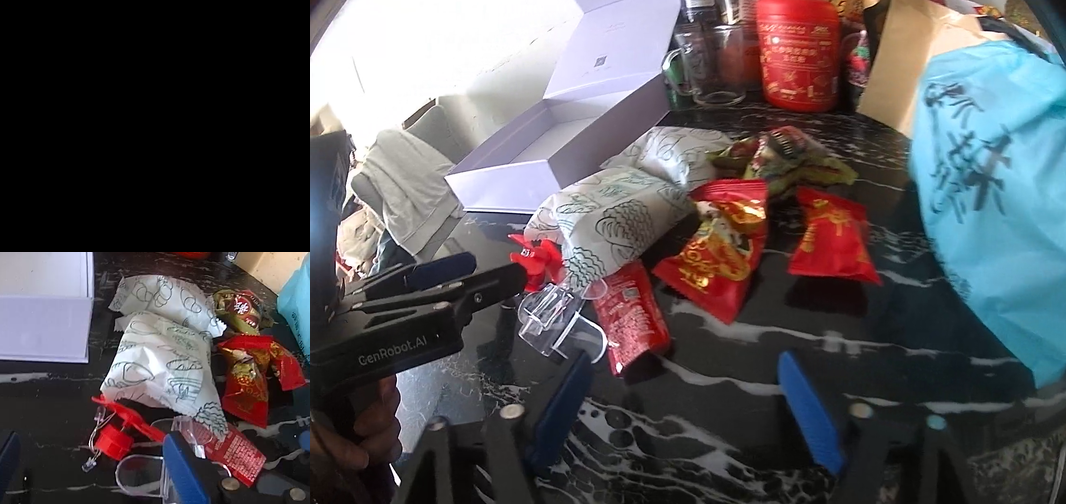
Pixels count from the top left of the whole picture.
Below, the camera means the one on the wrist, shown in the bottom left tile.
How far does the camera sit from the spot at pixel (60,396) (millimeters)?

The depth is 162mm.

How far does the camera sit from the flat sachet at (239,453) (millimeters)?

The depth is 164mm.

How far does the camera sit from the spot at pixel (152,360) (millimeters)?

The depth is 143mm.

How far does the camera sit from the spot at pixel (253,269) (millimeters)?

The depth is 414mm.

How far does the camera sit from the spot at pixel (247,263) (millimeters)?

The depth is 396mm.

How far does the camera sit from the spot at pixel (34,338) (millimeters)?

The depth is 154mm.

